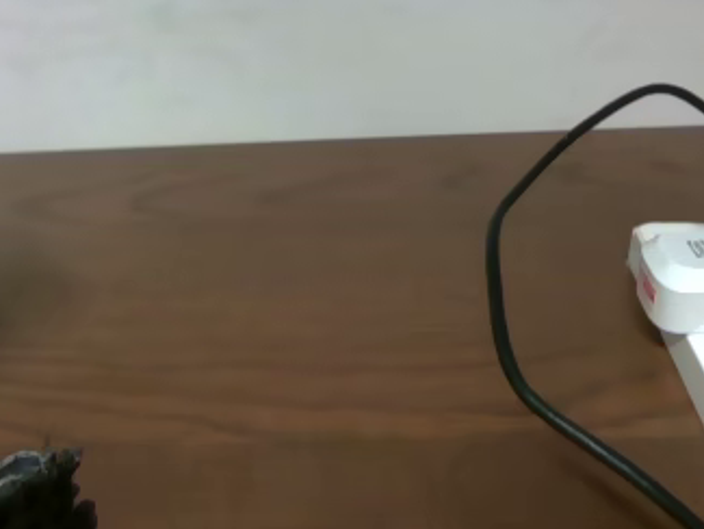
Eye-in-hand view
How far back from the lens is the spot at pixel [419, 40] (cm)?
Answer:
55.7 centimetres
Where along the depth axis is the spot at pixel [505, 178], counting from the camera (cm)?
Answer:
52.1 centimetres
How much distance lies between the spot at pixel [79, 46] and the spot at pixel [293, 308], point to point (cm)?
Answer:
33.7 centimetres
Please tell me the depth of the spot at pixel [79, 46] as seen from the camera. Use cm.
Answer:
59.5 centimetres
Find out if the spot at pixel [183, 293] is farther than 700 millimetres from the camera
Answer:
no
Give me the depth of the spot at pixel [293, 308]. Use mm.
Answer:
411 millimetres
